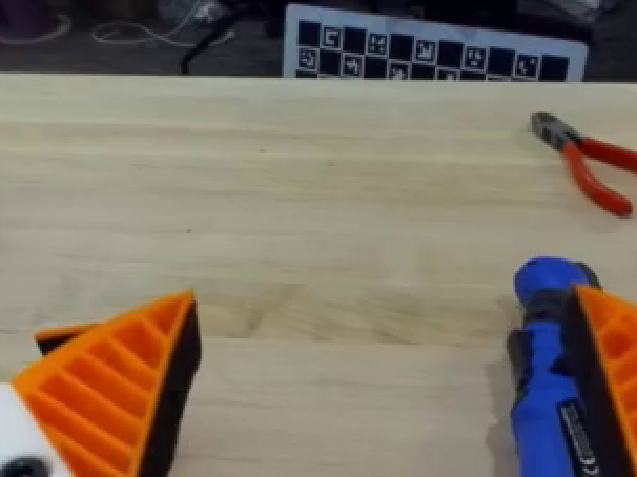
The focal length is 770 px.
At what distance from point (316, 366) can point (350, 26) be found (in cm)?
133.2

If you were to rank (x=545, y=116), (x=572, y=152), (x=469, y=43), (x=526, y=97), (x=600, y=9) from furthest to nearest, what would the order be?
1. (x=600, y=9)
2. (x=469, y=43)
3. (x=526, y=97)
4. (x=545, y=116)
5. (x=572, y=152)

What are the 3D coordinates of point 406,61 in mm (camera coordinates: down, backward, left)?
(-365, -1593, -183)

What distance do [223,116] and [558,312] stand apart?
33.8cm

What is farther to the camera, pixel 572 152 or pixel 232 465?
pixel 572 152

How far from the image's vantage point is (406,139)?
1.885ft

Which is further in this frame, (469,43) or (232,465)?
(469,43)

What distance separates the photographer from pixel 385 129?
23.13 inches

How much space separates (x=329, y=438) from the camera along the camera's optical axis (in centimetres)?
35.5

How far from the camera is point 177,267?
1.519 ft

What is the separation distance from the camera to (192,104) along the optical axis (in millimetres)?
631

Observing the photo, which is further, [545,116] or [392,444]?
[545,116]

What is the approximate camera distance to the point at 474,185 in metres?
0.52

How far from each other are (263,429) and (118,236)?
0.19 meters

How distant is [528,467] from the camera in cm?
29.9

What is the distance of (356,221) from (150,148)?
0.587 feet

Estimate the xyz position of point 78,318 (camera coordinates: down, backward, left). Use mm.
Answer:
(44, -430, 131)

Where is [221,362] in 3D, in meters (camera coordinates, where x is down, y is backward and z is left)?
(0.064, -0.398, 0.049)

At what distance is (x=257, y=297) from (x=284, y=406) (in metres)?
0.08

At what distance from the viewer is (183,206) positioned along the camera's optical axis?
0.51 meters

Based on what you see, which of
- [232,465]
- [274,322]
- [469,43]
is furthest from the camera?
[469,43]

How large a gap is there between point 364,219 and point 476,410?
16.9 cm

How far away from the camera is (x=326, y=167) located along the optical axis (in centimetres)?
54.6
